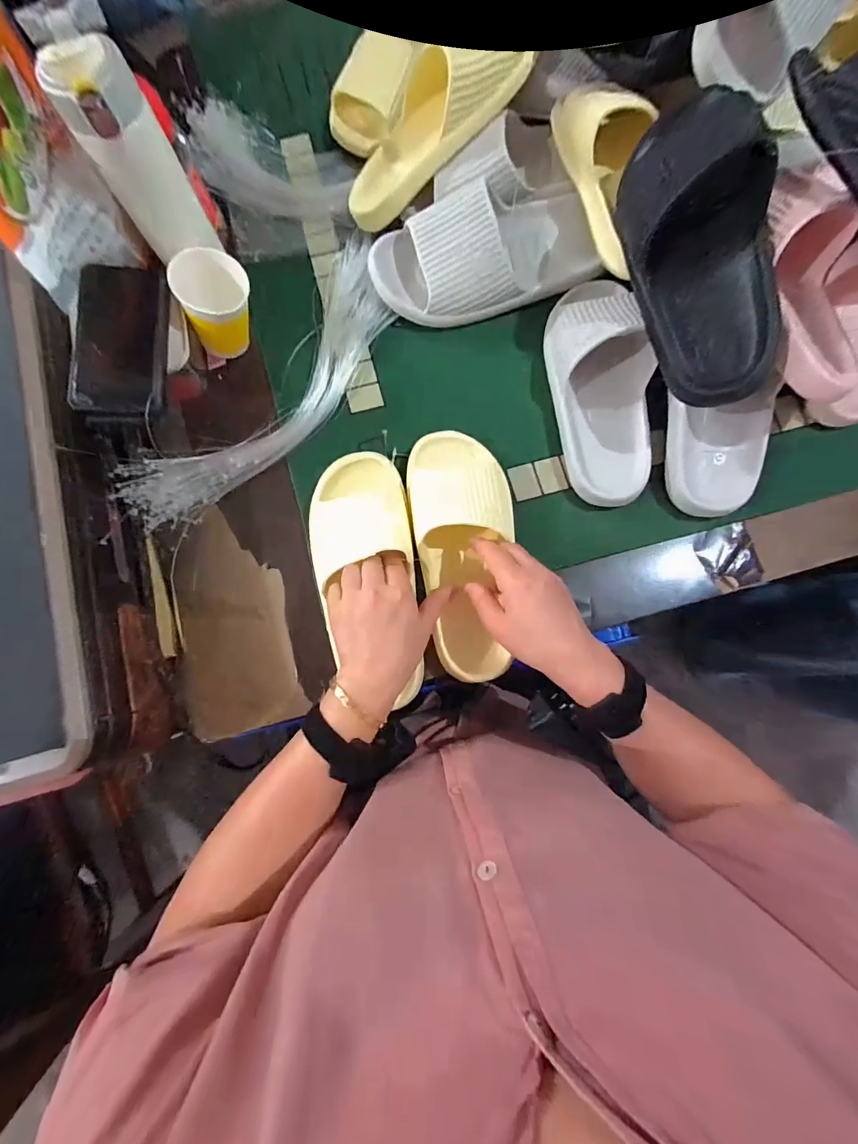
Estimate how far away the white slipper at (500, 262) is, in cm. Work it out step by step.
Edges: (374, 289), (584, 214)
Real size across the line of sight ≈ 24.6 cm
Apparent size = √((584 − 374)² + (289 − 214)²) = 223 px
Focal length ≈ 420 px
Distance = focal length × real size ÷ apparent size = 420 × 24.6 ÷ 223 = 46.3 cm
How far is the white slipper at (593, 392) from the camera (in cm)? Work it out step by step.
Edges: (586, 283), (627, 504)
Real size across the line of sight ≈ 24.0 cm
Apparent size = √((627 − 586)² + (504 − 283)²) = 225 px
Distance = focal length × real size ÷ apparent size = 420 × 24.0 ÷ 225 = 44.8 cm
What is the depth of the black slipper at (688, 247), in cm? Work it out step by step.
Edges: (708, 86), (716, 407)
Real size across the line of sight ≈ 29.1 cm
Apparent size = √((716 − 708)² + (407 − 86)²) = 321 px
Distance = focal length × real size ÷ apparent size = 420 × 29.1 ÷ 321 = 38.1 cm
